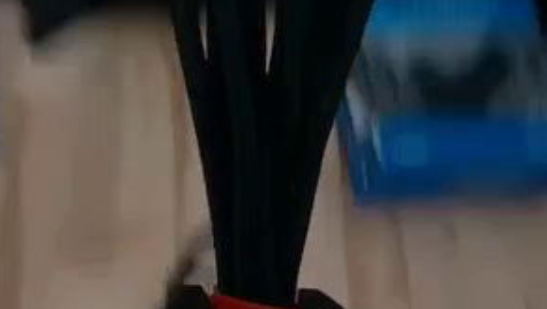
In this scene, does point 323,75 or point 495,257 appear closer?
point 323,75

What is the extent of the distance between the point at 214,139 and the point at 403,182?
40.0 centimetres

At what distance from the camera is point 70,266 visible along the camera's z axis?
437 mm

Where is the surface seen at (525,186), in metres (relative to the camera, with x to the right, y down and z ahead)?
(0.202, 0.027, 0.516)

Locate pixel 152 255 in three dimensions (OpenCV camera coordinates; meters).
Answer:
(-0.093, 0.078, 0.456)

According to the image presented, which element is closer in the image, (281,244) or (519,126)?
(281,244)

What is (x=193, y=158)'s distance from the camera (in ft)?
1.67

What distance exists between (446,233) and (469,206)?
0.117 feet

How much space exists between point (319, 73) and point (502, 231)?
48.1 centimetres

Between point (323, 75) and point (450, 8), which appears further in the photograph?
point (450, 8)

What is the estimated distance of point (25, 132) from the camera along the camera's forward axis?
0.49m

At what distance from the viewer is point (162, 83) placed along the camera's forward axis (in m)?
0.54

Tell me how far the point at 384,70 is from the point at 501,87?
98 millimetres

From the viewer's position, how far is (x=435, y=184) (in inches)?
19.42

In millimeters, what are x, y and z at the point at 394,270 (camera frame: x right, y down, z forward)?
(95, 94, 492)

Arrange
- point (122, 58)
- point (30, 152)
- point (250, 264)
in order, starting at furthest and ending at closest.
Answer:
point (122, 58), point (30, 152), point (250, 264)

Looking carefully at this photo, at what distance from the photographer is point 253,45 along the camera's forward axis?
97 millimetres

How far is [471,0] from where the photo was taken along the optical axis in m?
0.57

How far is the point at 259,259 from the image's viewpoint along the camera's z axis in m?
0.09

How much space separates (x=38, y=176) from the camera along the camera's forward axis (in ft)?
1.54

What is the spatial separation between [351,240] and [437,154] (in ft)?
0.31

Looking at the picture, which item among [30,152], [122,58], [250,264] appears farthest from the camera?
[122,58]

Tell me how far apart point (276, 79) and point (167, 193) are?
401 mm
